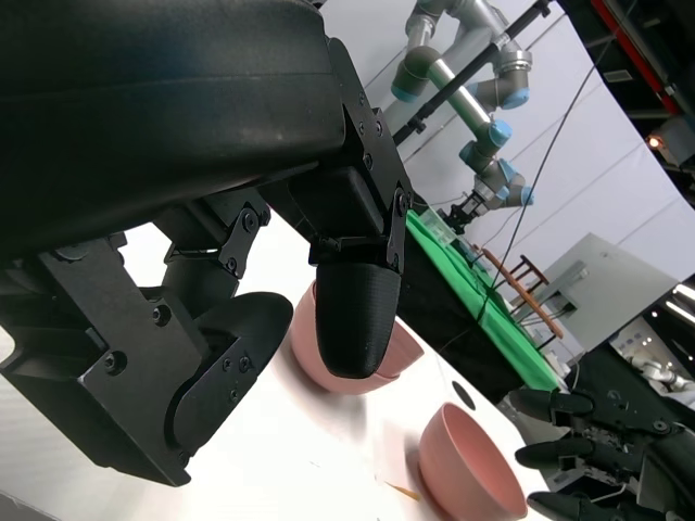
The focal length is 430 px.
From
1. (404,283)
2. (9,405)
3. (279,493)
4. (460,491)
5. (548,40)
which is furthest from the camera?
(548,40)

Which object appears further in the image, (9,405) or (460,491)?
(460,491)

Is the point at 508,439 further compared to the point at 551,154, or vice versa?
the point at 551,154

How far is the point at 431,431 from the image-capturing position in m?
0.405

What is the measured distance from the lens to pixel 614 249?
1.686 meters

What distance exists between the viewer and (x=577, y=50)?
208.4 centimetres

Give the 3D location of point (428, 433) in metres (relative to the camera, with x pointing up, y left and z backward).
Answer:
(-0.164, -0.071, -0.406)

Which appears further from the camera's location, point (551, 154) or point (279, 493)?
point (551, 154)

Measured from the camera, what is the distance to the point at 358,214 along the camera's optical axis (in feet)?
0.415

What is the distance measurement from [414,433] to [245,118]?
459 mm

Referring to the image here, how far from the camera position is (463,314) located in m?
1.090

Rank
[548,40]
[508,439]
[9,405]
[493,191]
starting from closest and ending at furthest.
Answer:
[9,405], [508,439], [493,191], [548,40]

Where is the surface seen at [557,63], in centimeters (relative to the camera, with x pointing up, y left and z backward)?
(97.2, -100.6, -210.2)

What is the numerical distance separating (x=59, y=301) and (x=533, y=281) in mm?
1770

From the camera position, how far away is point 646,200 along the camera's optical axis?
2289 millimetres

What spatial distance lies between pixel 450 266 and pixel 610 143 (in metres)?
1.698

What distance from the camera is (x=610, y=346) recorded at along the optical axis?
147.3 centimetres

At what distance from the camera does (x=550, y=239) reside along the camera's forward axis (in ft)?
7.788

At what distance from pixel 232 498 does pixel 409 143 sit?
2076 mm

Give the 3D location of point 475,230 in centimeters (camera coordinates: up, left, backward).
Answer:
(15.6, -63.3, -224.0)

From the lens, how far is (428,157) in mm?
2163

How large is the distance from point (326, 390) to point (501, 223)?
2025mm

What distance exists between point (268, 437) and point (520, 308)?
4.699ft
